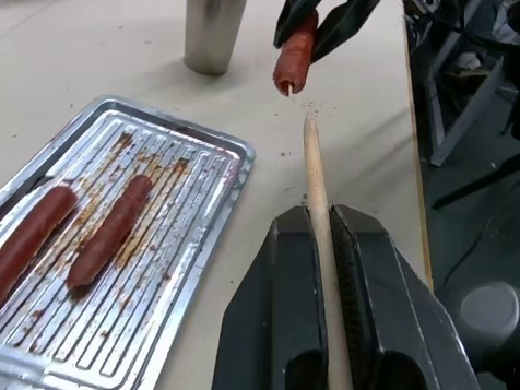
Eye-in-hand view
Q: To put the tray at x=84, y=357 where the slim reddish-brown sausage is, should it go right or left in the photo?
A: Right
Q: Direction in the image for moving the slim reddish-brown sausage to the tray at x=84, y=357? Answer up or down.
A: Down
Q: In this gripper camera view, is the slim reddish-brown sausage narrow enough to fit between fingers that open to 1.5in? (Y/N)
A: Y
